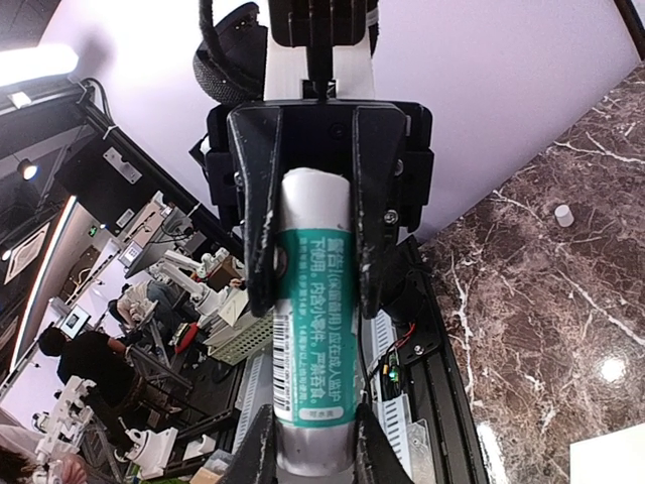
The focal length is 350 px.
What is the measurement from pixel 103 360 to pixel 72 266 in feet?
10.248

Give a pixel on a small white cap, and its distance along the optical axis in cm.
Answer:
[564,216], 39.6 cm

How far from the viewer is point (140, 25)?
515 mm

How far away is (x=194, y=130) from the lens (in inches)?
24.58

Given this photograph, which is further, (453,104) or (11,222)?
(11,222)

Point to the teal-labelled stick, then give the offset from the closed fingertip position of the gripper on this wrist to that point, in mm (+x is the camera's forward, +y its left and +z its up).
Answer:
[311,303], offset (-9, 1, 37)

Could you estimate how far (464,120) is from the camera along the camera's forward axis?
1.892 ft

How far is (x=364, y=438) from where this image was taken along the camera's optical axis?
73 mm

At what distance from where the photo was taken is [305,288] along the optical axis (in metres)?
0.085

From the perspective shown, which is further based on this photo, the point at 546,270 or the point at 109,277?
the point at 109,277

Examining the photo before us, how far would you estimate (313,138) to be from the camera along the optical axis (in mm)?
137

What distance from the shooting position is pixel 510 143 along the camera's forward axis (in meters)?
0.580

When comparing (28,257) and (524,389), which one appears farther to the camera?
(28,257)

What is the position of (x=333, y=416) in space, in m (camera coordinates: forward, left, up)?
(0.081, -0.005, -0.045)

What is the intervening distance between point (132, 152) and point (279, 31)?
0.642 meters

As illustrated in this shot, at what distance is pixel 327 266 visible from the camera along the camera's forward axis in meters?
0.086

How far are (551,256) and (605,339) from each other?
0.156 metres

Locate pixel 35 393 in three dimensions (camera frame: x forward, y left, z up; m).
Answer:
(2.088, 2.366, -1.288)

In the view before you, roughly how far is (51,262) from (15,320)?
100.0 cm
